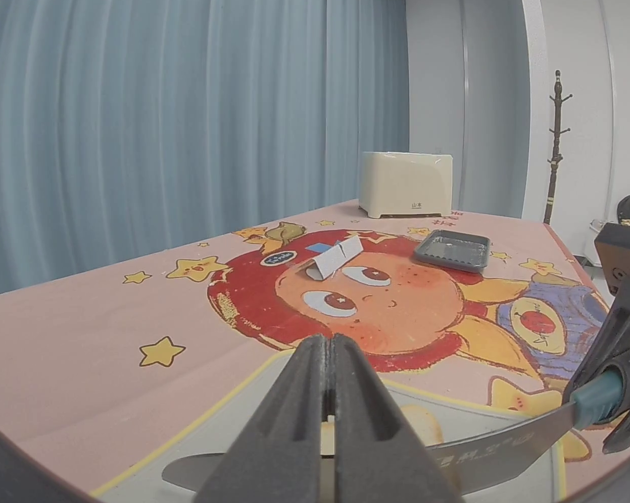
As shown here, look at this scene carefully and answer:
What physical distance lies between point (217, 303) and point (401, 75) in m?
2.852

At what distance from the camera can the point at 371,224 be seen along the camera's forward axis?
554mm

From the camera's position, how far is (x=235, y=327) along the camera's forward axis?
0.754 feet

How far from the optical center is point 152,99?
64.9 cm

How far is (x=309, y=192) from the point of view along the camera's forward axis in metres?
1.380

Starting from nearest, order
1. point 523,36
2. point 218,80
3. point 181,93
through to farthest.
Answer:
point 181,93 < point 218,80 < point 523,36

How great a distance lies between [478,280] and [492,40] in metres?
2.994

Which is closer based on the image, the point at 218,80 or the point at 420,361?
the point at 420,361

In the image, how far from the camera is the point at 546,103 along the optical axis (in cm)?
103.8

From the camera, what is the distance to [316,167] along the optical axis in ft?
4.536

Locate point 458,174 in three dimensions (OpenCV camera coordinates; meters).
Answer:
(1.516, -0.768, 2.444)

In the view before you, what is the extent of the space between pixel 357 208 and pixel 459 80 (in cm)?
256.0

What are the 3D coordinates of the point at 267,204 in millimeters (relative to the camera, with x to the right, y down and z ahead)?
(-220, -215, 1185)

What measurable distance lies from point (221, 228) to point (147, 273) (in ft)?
2.401

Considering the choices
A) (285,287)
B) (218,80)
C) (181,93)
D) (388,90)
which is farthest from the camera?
(388,90)

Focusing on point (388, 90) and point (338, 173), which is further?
point (388, 90)

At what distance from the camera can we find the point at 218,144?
0.895 meters

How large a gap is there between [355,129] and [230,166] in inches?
40.83

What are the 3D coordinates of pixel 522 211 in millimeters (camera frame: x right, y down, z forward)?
(1254, -195, 1305)

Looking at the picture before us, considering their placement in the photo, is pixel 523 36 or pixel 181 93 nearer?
pixel 181 93

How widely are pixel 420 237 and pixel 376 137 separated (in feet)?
5.700

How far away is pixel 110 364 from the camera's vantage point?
168 millimetres

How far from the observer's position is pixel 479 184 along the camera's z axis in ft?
7.669
